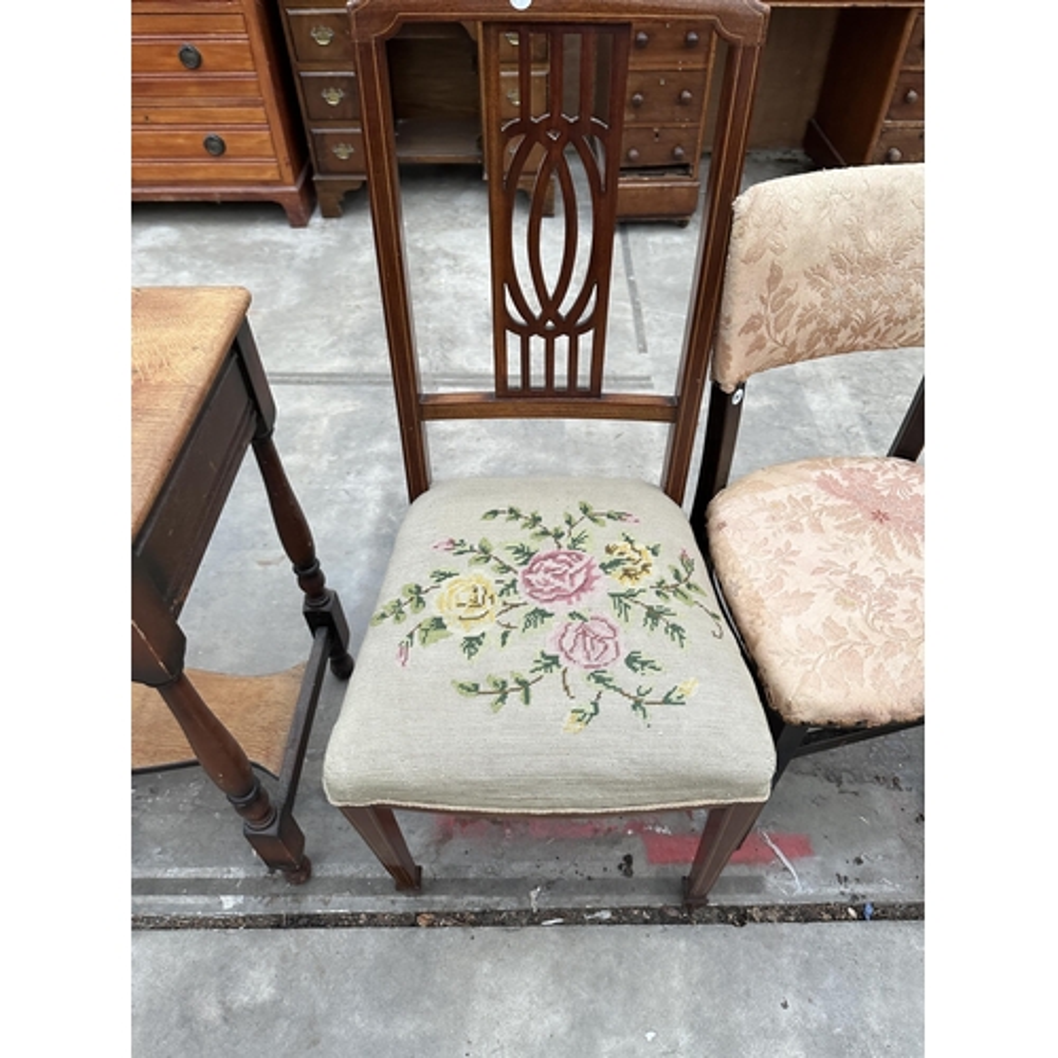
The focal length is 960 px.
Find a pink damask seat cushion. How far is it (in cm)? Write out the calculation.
Pixel: (828, 585)
Opposite edges: (800, 462), (860, 724)
Span in the image = √((860 − 800)² + (724 − 462)²) = 269 px
Physical span ≈ 30.0 cm
Distance from the camera = focal length × physical span / span in the image = 960 × 30.0 / 269 = 107.1 cm
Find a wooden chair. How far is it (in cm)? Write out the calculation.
Pixel: (824, 508)
Opposite edges: (819, 174), (819, 750)
Span in the image = 750 − 174 = 576 px
Physical span ≈ 63.3 cm
Distance from the camera = focal length × physical span / span in the image = 960 × 63.3 / 576 = 105.5 cm
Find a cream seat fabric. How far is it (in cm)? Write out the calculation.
Pixel: (549, 661)
Opposite edges: (358, 657), (743, 665)
Span in the image = √((743 − 358)² + (665 − 657)²) = 385 px
Physical span ≈ 38.9 cm
Distance from the camera = focal length × physical span / span in the image = 960 × 38.9 / 385 = 97.0 cm
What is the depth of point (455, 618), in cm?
100.7
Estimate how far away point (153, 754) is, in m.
1.302
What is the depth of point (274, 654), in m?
1.499
